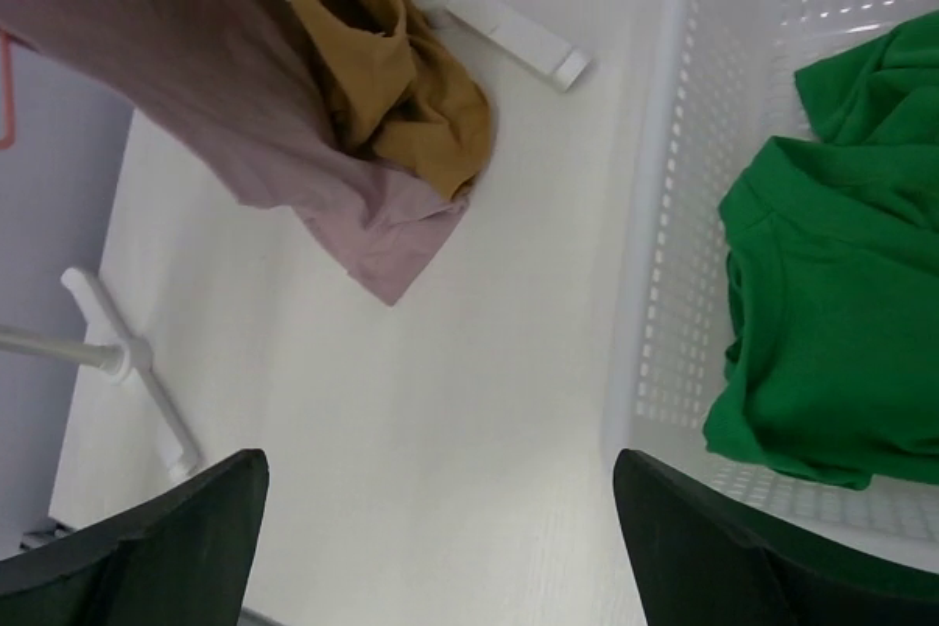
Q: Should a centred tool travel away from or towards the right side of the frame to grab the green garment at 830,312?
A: towards
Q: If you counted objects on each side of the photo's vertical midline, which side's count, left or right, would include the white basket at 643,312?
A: right
